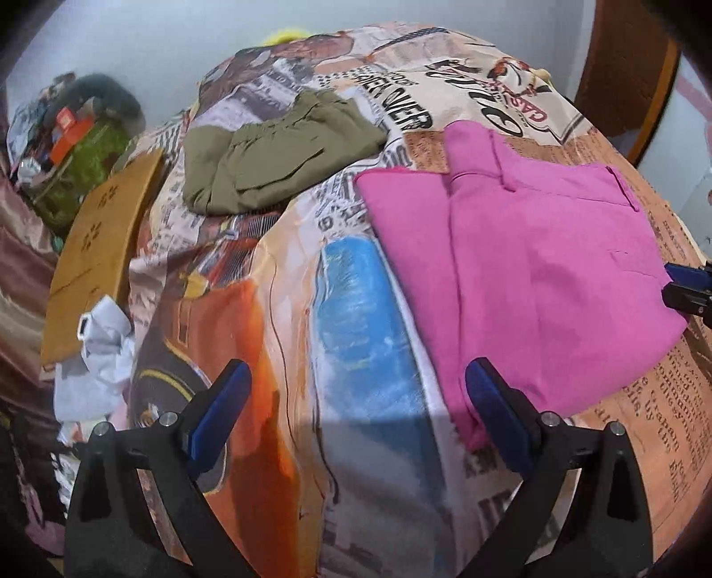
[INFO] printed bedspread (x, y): x=285, y=338
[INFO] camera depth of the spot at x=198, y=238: 28.3cm
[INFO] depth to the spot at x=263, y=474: 12.6cm
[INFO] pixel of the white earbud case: no white earbud case in this image
